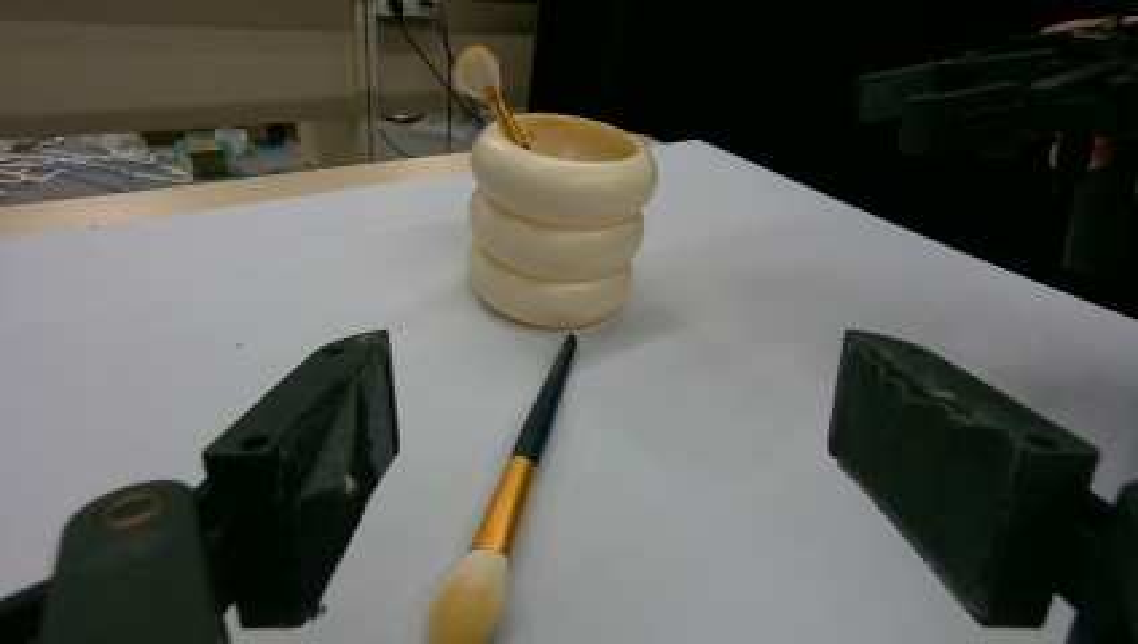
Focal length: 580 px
[request] i wonder if the cream ribbed holder is wider than 5 cm
[reply] yes
